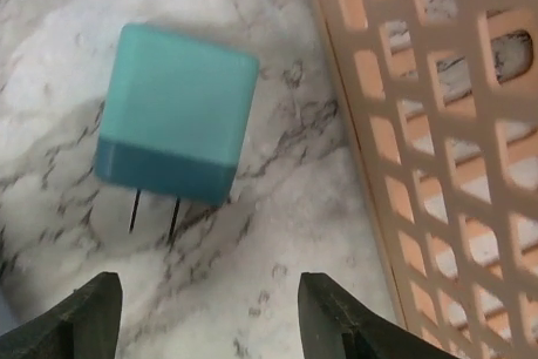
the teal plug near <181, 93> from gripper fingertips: 0.055 m
